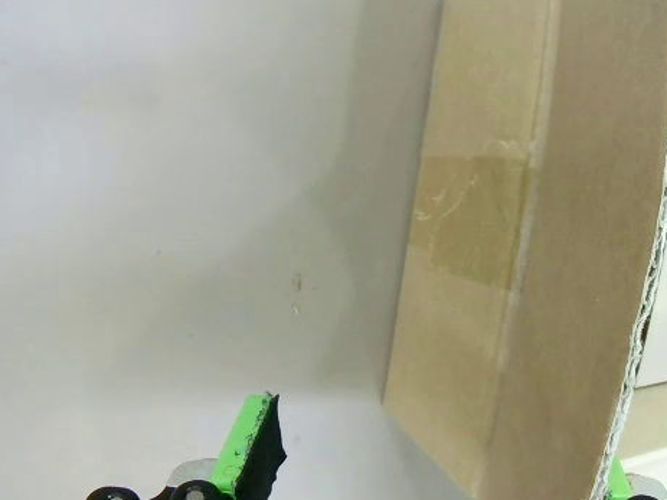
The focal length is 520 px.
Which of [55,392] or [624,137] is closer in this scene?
[624,137]

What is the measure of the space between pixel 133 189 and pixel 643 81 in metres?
0.215

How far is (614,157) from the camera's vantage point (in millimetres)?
123

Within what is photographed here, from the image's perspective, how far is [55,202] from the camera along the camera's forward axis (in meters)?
0.227

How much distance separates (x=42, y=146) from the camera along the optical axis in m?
0.221

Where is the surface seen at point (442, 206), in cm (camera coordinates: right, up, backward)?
(5.2, 2.1, -24.6)

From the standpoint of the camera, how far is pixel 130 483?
0.256m

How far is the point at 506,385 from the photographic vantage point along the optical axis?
7.16 inches

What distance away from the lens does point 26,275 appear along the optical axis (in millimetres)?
226

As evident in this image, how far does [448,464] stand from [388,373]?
0.275 feet

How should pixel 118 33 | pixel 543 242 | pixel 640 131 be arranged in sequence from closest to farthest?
pixel 640 131
pixel 543 242
pixel 118 33

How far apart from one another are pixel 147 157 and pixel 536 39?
0.180 metres

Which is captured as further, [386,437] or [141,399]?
[386,437]

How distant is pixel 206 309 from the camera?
259 mm

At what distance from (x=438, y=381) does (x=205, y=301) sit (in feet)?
0.398

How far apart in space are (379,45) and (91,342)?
0.700 ft

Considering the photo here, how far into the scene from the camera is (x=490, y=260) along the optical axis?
0.203 meters

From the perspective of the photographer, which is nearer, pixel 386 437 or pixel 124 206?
pixel 124 206

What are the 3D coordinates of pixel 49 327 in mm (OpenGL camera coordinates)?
(-142, -36, -233)

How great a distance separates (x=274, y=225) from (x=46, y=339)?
0.428ft

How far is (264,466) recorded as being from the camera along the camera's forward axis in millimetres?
118

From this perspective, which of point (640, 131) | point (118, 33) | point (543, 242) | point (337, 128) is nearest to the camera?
point (640, 131)

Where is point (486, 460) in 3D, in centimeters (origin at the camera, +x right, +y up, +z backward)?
(6.0, -8.3, -19.0)
